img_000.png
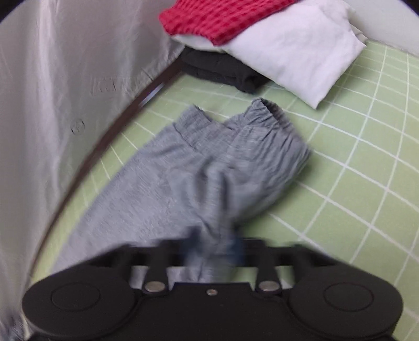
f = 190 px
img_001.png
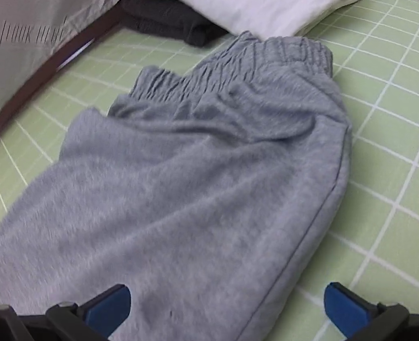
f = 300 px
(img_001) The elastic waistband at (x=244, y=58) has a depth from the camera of 8.6 in.
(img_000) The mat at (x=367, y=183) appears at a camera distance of 5.1 in.
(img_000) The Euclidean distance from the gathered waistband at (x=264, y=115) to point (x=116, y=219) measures 8.4 in.
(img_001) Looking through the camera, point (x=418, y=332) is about 2.4 in away.
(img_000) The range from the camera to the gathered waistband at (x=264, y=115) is 6.9 in.
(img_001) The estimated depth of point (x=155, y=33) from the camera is 15.1 in.
